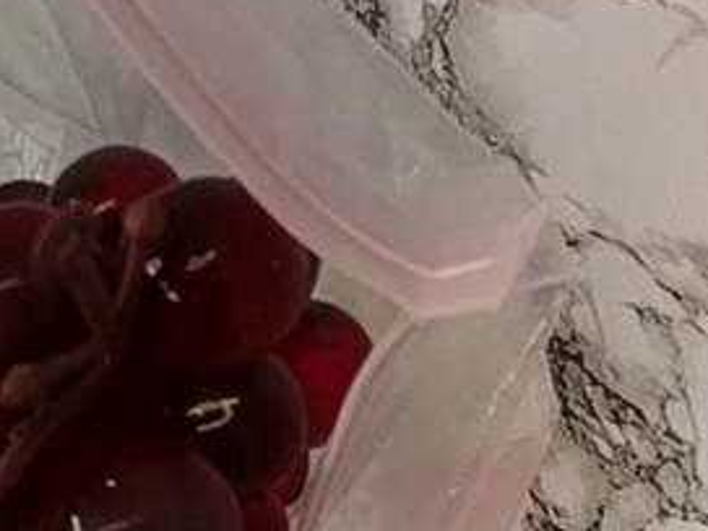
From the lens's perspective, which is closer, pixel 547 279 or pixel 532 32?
pixel 547 279

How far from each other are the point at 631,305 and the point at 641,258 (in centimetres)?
1.6

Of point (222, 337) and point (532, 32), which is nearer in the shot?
point (222, 337)

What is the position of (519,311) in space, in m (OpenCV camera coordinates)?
(0.052, 0.014, 0.277)

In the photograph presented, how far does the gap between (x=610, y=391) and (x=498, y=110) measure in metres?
0.102

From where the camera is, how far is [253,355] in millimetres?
94

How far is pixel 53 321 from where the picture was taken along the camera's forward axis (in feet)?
0.276

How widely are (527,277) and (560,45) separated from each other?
0.086 metres

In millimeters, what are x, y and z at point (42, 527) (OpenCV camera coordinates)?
(-29, 25, 79)

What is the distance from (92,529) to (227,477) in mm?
19

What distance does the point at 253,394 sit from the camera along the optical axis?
9.4cm

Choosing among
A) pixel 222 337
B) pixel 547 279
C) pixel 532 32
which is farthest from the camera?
pixel 532 32

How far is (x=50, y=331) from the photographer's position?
0.084 m

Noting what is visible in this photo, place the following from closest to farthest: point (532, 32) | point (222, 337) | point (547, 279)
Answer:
point (222, 337) → point (547, 279) → point (532, 32)

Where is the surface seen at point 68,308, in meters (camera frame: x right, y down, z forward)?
(-0.028, 0.004, 0.084)

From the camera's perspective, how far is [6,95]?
35.2cm

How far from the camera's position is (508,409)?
0.266 metres

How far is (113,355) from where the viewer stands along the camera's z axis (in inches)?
3.36

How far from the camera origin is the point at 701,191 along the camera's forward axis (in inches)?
10.91

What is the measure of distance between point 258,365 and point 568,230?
0.673ft

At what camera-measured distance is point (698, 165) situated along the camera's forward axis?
11.03 inches

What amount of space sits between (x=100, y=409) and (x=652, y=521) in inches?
8.03
